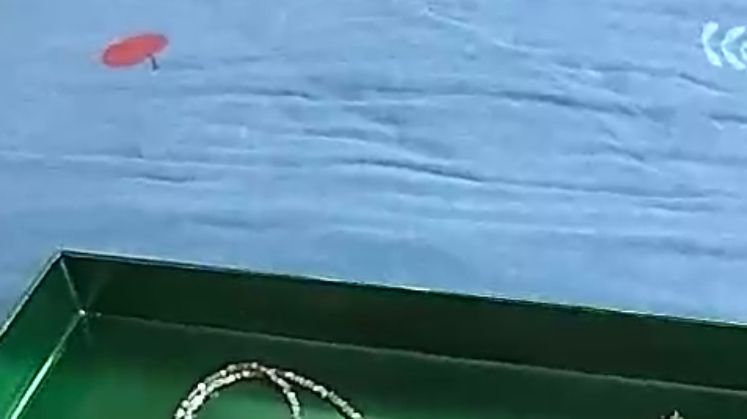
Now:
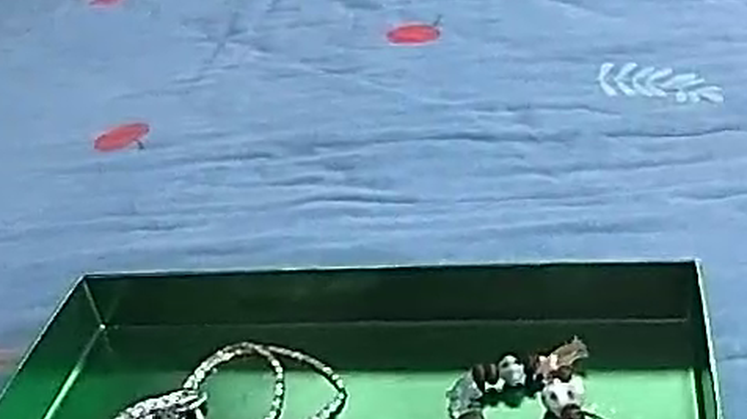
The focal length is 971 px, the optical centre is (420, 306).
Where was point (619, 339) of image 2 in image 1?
[725, 415]
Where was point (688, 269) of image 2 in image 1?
out of view
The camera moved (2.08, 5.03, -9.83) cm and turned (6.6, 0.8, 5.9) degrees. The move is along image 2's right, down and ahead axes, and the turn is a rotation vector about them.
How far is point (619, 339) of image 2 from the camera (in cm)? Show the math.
In image 1: (725, 415)
Lens distortion: too large to triangulate
Estimated depth ≈ 41.7 cm
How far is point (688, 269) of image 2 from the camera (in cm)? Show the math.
In image 1: out of view, so can't triangulate
Estimated depth ≈ 40.7 cm
